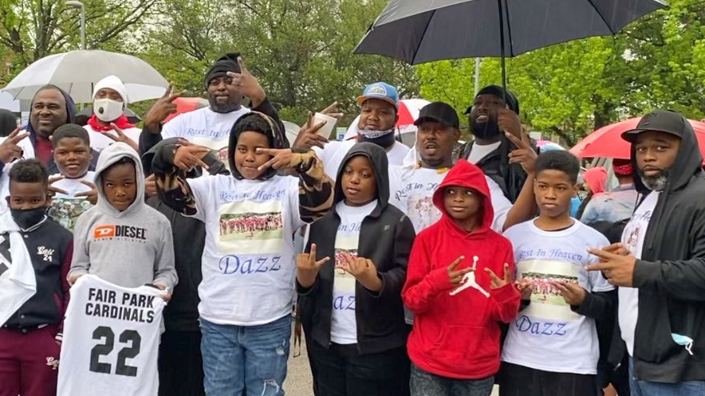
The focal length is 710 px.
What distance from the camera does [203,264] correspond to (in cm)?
380

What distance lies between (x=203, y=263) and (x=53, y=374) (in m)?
1.07

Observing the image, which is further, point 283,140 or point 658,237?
point 283,140

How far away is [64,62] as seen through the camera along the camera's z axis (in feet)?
21.5

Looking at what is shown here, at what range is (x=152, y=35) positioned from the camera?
2800 cm

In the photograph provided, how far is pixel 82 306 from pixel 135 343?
340 millimetres

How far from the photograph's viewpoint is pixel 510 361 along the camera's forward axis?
3543mm

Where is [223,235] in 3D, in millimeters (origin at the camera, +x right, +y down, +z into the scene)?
(-686, 199, 3724)

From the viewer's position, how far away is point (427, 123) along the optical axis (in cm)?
418

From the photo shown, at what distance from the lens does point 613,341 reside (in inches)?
138

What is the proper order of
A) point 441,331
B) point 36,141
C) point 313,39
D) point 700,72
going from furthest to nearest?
point 313,39 > point 700,72 > point 36,141 > point 441,331

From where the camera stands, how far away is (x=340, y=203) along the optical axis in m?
3.84

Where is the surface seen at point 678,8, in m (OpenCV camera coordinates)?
(10.57, -6.17, 23.68)

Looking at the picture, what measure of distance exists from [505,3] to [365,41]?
973mm

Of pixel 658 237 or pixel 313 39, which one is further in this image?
pixel 313 39

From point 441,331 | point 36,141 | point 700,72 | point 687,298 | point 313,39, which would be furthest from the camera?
point 313,39

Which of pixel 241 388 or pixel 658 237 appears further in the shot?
pixel 241 388

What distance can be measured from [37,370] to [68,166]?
125 cm

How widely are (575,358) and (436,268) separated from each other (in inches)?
30.9

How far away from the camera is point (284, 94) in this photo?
37.1 m

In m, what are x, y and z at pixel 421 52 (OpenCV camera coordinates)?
(0.48, -1.02, 5.03)

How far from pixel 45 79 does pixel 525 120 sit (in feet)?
73.5

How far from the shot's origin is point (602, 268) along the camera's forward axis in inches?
121
